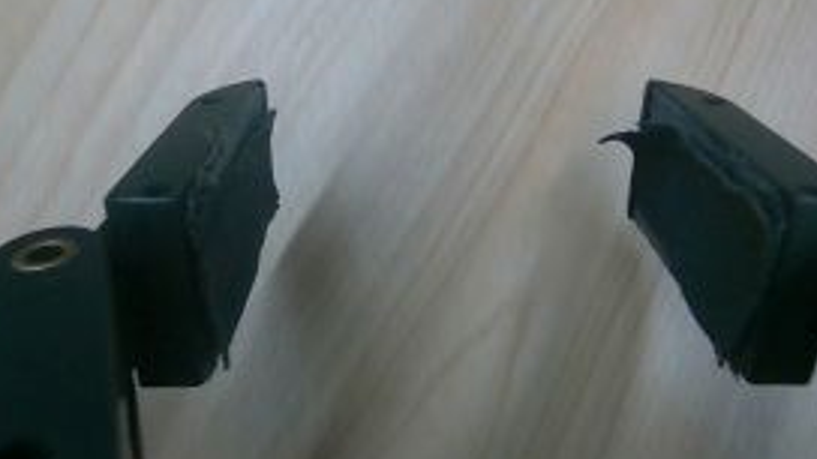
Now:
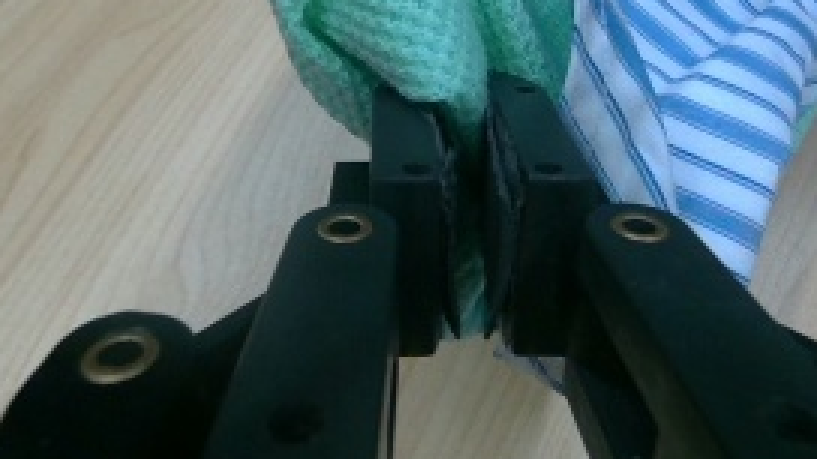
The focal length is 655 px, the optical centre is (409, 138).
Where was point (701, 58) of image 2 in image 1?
out of view
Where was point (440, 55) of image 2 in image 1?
moved
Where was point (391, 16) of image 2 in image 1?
out of view
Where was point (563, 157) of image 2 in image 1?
on the gripper
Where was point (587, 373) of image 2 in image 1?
on the gripper
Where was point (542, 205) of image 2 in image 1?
on the gripper
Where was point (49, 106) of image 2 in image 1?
out of view
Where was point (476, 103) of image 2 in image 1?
moved
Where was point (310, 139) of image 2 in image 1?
out of view
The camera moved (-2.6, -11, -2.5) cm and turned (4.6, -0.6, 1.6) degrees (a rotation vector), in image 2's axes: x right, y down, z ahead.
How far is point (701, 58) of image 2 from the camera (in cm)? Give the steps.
In image 1: out of view, so can't triangulate
Estimated depth ≈ 11.9 cm
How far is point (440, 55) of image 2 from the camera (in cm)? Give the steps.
In image 1: it moved, so can't triangulate
Estimated depth ≈ 9.7 cm
